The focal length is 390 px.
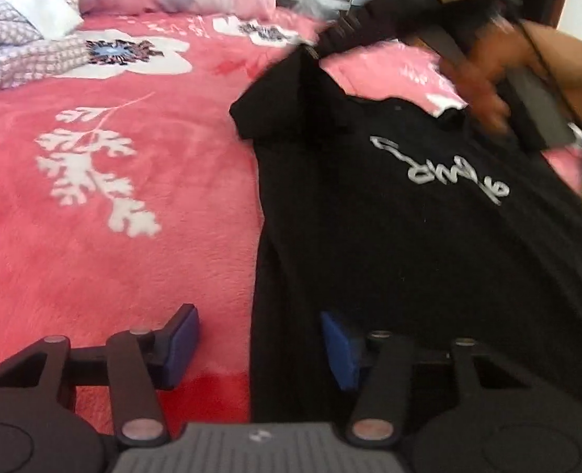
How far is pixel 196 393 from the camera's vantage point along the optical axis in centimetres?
13.1

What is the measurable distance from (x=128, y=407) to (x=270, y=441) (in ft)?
0.092

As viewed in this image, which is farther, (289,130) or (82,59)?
(82,59)

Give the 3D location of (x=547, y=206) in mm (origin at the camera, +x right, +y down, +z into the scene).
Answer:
(277, -29, 353)

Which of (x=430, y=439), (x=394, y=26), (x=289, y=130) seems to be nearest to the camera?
(x=430, y=439)

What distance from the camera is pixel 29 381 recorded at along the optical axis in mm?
75

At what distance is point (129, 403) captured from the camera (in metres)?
0.067

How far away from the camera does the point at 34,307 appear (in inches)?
5.27

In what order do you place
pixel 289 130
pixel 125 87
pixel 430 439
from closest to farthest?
1. pixel 430 439
2. pixel 289 130
3. pixel 125 87

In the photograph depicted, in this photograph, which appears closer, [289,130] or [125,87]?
[289,130]

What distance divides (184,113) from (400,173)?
19.5 centimetres

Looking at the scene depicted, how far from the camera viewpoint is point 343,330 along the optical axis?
119mm

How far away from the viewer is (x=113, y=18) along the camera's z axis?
0.612 metres

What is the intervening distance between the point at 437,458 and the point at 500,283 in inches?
8.45

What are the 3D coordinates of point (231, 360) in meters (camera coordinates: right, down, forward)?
(-0.022, 0.048, 0.145)

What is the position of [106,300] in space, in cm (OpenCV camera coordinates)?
(-7.6, 2.7, 14.9)

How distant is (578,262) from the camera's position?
28.2cm

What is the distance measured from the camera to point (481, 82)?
0.225 metres

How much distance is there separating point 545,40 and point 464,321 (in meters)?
0.187

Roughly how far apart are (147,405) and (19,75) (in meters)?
0.405

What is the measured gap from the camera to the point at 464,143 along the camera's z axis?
17.71 inches

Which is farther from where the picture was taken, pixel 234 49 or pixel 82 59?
pixel 234 49

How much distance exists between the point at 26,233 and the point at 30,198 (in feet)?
0.102
